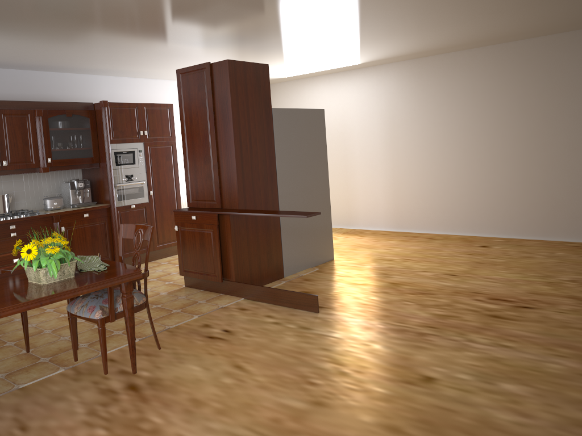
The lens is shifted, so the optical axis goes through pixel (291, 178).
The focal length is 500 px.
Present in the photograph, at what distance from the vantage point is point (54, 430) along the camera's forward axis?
2.57 m

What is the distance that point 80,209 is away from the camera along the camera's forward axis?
5654 mm

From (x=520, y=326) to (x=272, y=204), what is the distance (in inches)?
98.3

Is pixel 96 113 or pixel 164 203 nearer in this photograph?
pixel 96 113

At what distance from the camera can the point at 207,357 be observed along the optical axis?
11.0ft

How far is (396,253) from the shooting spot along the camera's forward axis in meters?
5.97

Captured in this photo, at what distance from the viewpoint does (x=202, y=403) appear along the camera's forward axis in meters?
2.73

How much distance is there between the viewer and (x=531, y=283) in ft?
14.6

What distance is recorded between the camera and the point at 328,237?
581 centimetres

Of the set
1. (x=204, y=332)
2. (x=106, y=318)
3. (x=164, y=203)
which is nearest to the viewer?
(x=106, y=318)

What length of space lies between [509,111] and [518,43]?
2.72 ft

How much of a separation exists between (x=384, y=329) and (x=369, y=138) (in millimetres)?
4341

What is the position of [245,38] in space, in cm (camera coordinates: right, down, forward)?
(-45, -138, 498)

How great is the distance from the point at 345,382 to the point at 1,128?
14.3 feet

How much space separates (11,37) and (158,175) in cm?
261

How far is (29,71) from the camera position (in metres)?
5.85

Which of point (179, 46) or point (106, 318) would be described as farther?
point (179, 46)

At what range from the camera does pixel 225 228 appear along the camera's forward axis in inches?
183

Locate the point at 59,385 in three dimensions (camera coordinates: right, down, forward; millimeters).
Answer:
(-1416, 1273, 3080)

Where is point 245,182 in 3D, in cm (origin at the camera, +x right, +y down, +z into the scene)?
(-43, 4, 477)

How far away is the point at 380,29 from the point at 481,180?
2726mm

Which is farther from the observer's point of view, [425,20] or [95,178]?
[95,178]

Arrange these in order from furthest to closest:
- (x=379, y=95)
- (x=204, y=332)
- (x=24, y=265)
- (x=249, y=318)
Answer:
(x=379, y=95) > (x=249, y=318) > (x=204, y=332) > (x=24, y=265)
